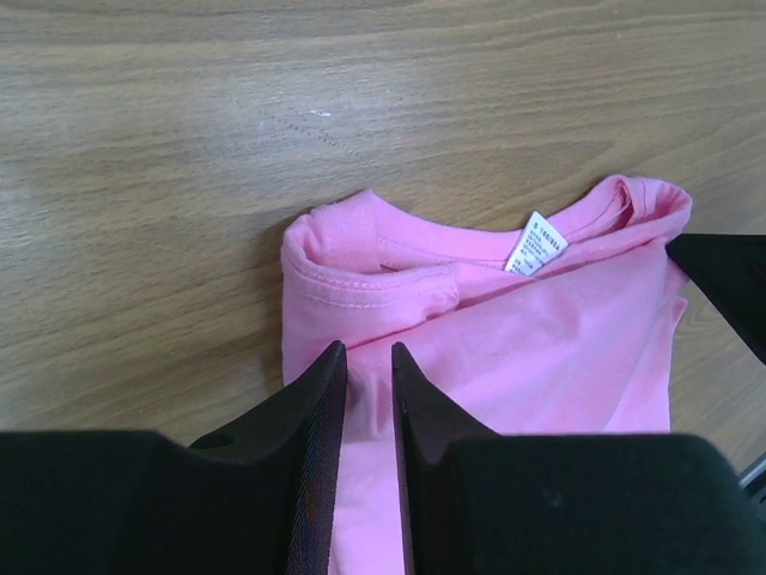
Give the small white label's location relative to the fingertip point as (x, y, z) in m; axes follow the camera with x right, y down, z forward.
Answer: (0.084, -0.044, 0.084)
